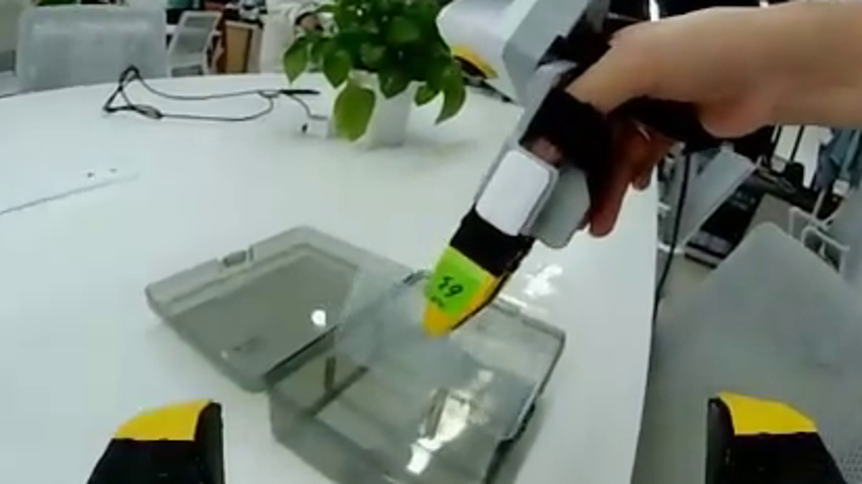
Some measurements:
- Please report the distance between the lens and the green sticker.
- The z-distance from the camera to the green sticker is 0.186 m.
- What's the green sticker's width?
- The green sticker has a width of 0.022 m.
